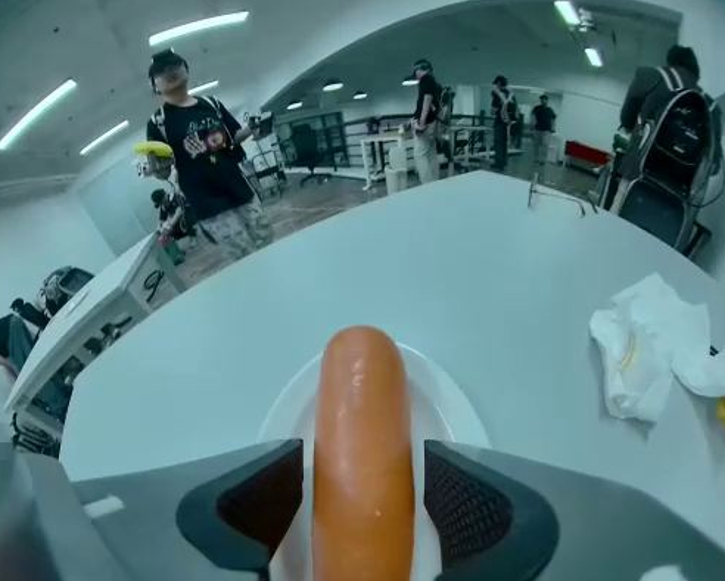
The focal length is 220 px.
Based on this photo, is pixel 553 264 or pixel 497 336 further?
pixel 553 264

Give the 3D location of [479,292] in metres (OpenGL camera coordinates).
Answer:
(0.114, 0.000, -0.206)

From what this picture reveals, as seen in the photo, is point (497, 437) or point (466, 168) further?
point (466, 168)

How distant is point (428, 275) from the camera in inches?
9.41

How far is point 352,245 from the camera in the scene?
31.2 centimetres

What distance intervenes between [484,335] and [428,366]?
6.2 centimetres

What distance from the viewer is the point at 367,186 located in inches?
131.59

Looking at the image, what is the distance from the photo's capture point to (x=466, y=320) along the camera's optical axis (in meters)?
0.181

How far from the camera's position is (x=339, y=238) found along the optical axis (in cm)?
33.6

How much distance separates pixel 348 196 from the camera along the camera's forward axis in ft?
10.481

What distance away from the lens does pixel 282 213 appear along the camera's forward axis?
3203 millimetres

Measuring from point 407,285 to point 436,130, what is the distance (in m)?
2.811

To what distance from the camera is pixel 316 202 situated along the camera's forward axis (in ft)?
10.671

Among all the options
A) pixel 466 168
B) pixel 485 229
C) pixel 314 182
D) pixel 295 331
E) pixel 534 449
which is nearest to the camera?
pixel 534 449

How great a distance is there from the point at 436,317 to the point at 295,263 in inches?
7.84

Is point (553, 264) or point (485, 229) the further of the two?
point (485, 229)

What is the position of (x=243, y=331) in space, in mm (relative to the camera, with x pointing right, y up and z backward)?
(-122, -39, -212)

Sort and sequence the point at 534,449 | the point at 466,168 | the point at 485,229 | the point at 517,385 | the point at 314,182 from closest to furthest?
the point at 534,449 < the point at 517,385 < the point at 485,229 < the point at 466,168 < the point at 314,182

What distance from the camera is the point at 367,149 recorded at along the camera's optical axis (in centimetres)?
310.8

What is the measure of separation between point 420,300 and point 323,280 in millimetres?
112

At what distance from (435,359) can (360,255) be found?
0.563ft

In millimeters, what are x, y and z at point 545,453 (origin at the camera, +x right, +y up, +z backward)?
(111, -92, -88)

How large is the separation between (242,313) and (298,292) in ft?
0.225
